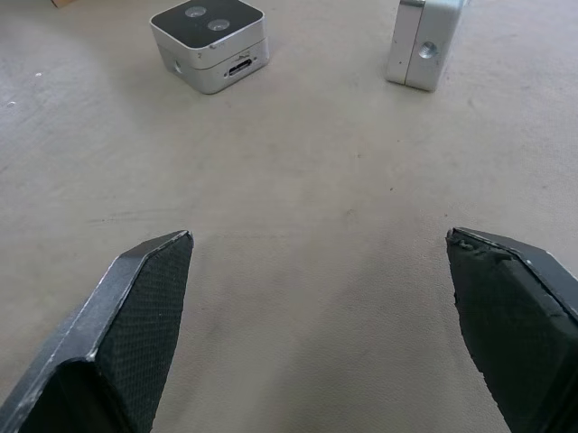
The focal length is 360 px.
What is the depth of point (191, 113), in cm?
16.4
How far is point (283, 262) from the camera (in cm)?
11.4
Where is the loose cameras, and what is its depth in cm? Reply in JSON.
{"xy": [211, 42], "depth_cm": 15.5}
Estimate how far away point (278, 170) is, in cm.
13.8
